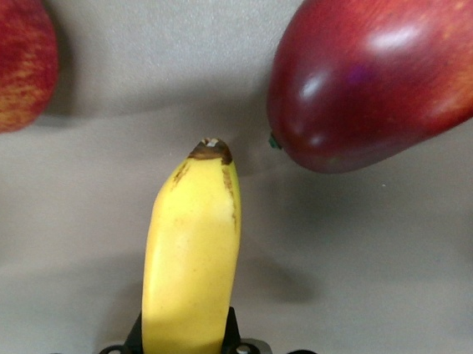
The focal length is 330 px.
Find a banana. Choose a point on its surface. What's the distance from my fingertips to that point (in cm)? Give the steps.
Where the fingertips would meet: at (187, 326), depth ≈ 16.4 cm
Banana: at (193, 241), depth ≈ 11.1 cm
Forward = object depth - fingertip depth = 11.1 - 16.4 = -5.3 cm
Right of the fingertips ≈ 0.5 cm
Down from the fingertips ≈ -4.9 cm
Straight-line distance = sqrt(forward^2 + right^2 + down^2) = sqrt((-5.3)^2 + 0.5^2 + (-4.9)^2) = 7.2 cm
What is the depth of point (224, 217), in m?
0.113
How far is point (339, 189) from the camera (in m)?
0.163
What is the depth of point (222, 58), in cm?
14.1
